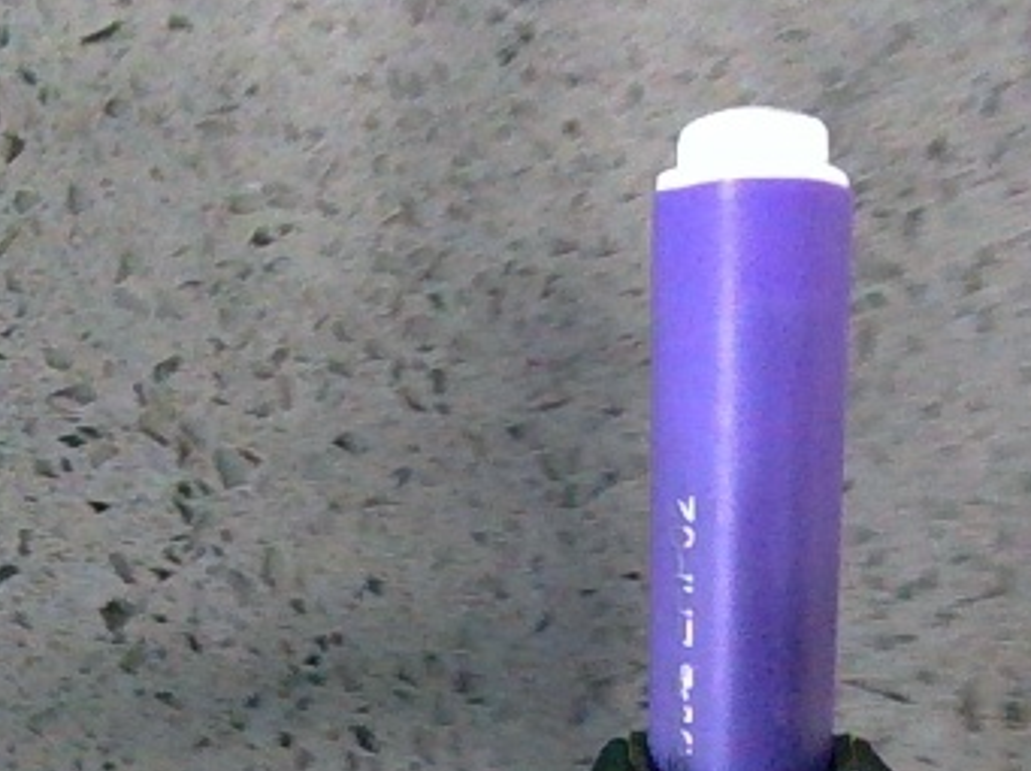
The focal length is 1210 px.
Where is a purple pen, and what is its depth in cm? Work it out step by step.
Pixel: (754, 201)
Endpoints: (652, 673), (833, 679)
Size in pixels = sqrt((833 - 652)^2 + (679 - 673)^2) = 181 px
True size ≈ 1.4 cm
Distance = focal length * true size / size in pixels = 1210 * 1.4 / 181 = 9.4 cm
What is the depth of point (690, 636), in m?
0.091
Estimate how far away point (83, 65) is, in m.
0.114
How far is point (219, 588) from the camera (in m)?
0.114
